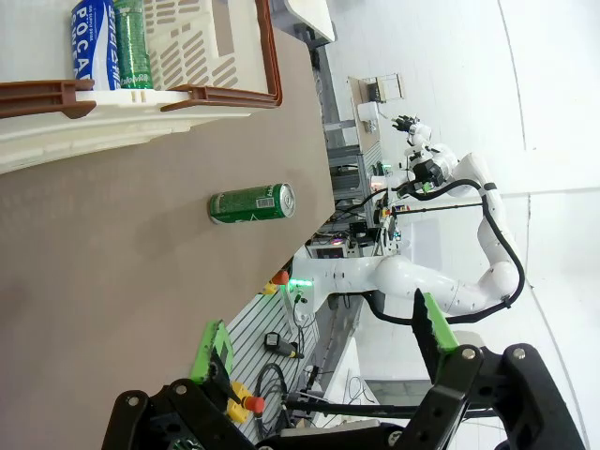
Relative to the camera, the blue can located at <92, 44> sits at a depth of 27 cm.
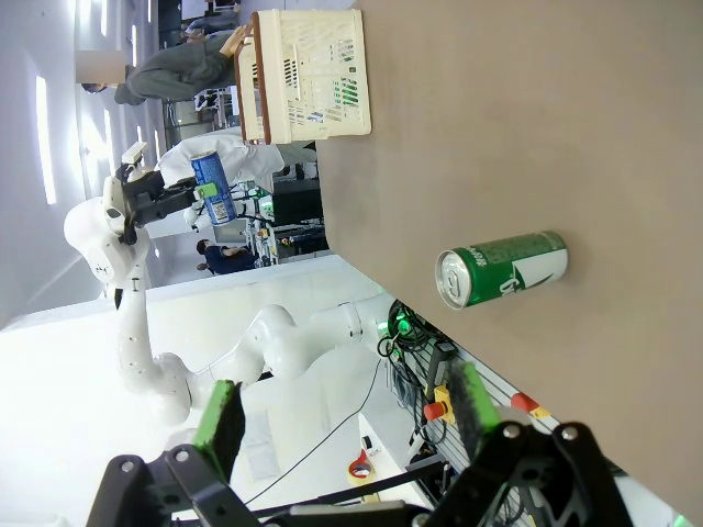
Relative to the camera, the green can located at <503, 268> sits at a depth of 32 cm.
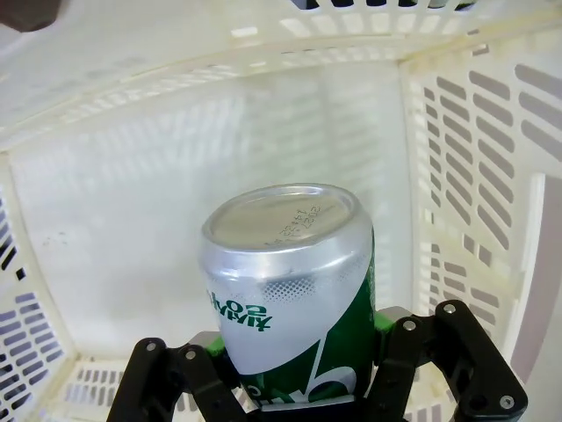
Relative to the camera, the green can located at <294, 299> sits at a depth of 9 cm.
